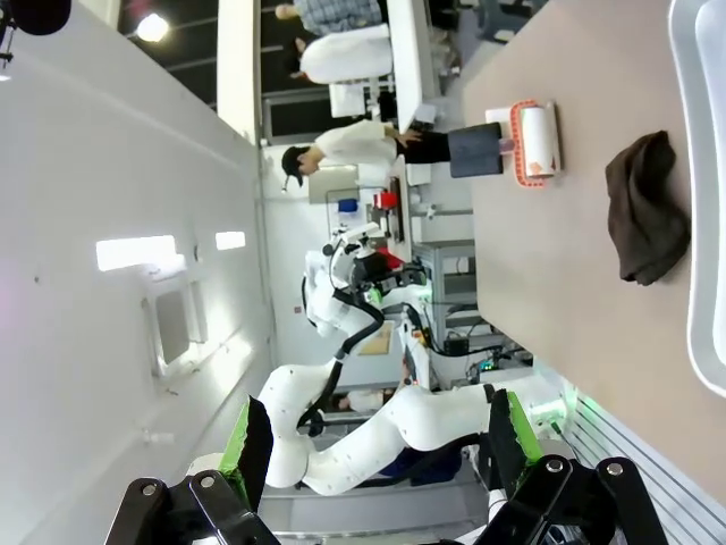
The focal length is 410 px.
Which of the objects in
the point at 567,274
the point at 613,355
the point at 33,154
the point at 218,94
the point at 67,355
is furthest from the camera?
the point at 218,94

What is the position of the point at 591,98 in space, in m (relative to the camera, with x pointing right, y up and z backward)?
(0.299, 0.239, -0.449)

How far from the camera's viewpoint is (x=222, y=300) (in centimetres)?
408.5

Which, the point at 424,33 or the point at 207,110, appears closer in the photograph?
the point at 424,33

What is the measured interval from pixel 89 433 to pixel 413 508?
3.007 metres

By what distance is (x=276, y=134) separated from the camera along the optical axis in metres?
5.741

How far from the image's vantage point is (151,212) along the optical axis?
2.738 metres

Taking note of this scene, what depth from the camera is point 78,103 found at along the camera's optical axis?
72.00 inches

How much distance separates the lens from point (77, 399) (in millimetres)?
1730

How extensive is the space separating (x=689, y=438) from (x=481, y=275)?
74.5cm

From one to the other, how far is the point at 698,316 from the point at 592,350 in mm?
249

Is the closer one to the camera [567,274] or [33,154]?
[567,274]

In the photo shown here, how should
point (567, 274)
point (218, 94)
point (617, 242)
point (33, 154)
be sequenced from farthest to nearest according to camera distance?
1. point (218, 94)
2. point (33, 154)
3. point (567, 274)
4. point (617, 242)

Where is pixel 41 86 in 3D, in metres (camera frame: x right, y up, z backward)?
(-1.646, 0.991, -1.473)

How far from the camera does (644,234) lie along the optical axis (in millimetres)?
330

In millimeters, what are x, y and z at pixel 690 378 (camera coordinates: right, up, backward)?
(329, -98, -315)

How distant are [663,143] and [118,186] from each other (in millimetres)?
2768

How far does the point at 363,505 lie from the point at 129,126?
153.98 inches

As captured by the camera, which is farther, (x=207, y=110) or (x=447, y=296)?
(x=207, y=110)

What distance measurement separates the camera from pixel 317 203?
5602 mm

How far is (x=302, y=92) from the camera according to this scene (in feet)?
18.204

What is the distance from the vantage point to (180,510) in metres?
0.087

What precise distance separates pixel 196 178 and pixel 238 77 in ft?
8.177
